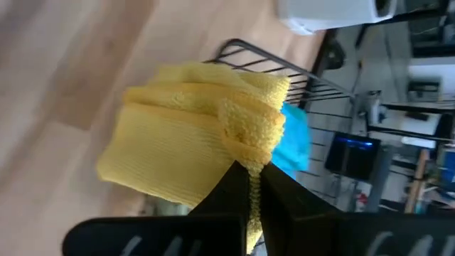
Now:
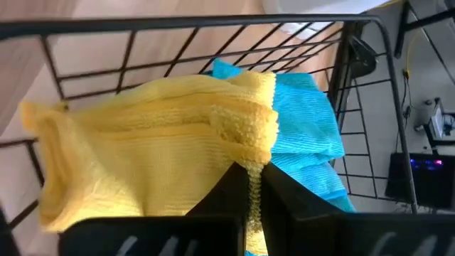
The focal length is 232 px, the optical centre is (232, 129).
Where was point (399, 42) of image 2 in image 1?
[362, 35]
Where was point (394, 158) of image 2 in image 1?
[337, 138]
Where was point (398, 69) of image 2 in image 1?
[355, 60]
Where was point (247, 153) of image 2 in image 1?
moved
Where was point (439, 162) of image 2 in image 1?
[369, 144]
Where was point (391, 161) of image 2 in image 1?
[334, 139]
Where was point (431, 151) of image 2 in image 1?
[365, 134]
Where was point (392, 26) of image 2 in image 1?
hidden
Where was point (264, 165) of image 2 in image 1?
on the gripper
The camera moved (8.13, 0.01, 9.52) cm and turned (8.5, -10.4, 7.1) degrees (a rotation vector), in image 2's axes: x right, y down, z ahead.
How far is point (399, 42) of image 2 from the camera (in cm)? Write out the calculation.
Same point in image 1: (362, 35)
Lens distortion: small
Corrected for the turn = (362, 35) rotated by (-8.5, 10.4, -7.1) degrees = (402, 46)
Parallax in y = 46 - 42 = 4 px, too small to triangulate
Depth by eye: about 248.1 cm
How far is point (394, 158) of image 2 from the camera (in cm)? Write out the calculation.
Same point in image 1: (337, 138)
Lens distortion: small
Corrected for the turn = (337, 138) rotated by (-8.5, 10.4, -7.1) degrees = (397, 158)
Parallax in x = 397 - 394 = 3 px, too small to triangulate
Depth by eye: about 252.7 cm
